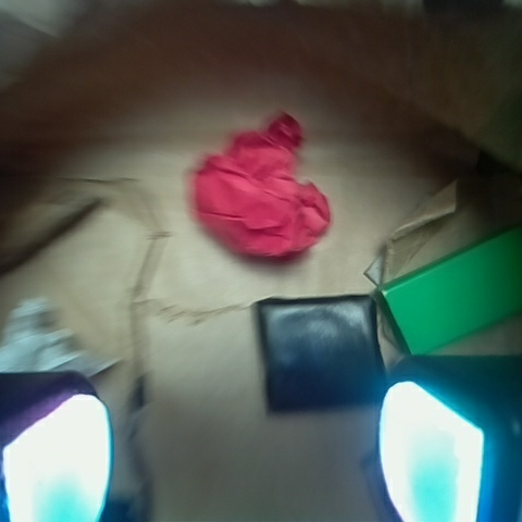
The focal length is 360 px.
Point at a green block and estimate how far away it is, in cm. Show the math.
Pixel: (492, 280)
Endpoints: (450, 254), (482, 327)
Size in pixels = √((482 − 450)² + (327 − 254)²) = 80 px
True size ≈ 3.0 cm
Depth = focal length × true size / size in pixels = 360 × 3.0 / 80 = 13.5 cm
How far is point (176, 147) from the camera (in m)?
0.161
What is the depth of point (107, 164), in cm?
16.3
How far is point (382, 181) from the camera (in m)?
0.152
